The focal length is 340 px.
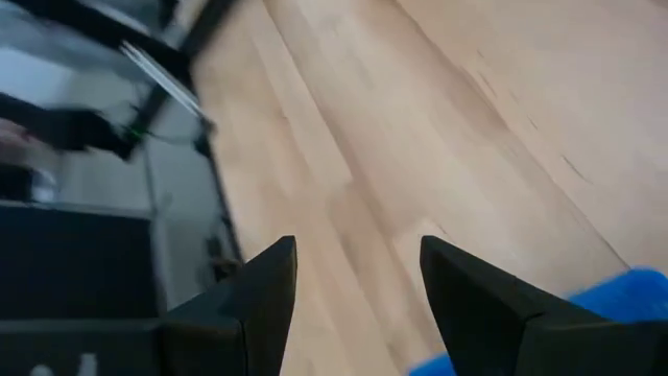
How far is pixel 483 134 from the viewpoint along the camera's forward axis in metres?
0.274

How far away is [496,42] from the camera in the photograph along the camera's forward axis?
28.0 centimetres

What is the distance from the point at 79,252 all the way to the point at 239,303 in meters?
2.369

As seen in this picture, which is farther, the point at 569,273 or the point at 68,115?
the point at 68,115

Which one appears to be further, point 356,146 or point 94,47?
point 94,47

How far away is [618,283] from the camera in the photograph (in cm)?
16.5

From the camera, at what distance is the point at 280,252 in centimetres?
9.1

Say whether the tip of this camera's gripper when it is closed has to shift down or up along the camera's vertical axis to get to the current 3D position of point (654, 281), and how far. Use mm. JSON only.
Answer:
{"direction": "down", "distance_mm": 24}

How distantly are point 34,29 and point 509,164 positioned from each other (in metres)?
1.097

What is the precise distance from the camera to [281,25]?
1.566ft

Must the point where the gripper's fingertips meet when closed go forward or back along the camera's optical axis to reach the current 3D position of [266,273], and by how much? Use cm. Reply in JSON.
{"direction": "back", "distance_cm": 3.2}

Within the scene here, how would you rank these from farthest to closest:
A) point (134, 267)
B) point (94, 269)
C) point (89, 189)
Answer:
1. point (89, 189)
2. point (134, 267)
3. point (94, 269)

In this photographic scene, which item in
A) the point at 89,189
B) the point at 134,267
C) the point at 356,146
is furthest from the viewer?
the point at 89,189

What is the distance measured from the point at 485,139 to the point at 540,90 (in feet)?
0.168

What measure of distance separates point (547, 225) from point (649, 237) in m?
0.053

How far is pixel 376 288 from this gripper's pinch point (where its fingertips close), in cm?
22.0

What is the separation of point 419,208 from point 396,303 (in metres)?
0.086

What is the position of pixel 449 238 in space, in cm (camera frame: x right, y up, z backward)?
(9.7, -4.0, -27.9)

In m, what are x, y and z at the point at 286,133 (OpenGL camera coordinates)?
(-0.057, 0.072, -0.432)

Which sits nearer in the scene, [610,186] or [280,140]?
[610,186]

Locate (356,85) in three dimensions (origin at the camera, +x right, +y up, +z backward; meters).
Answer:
(0.028, 0.114, -0.370)

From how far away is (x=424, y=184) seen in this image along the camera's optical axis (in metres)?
0.300

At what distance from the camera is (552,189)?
0.780 feet

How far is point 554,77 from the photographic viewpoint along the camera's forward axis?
24.8cm

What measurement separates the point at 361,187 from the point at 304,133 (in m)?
0.114

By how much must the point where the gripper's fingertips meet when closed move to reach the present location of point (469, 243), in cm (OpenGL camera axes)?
(9.9, -2.4, -15.9)

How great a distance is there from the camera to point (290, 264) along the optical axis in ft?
0.295
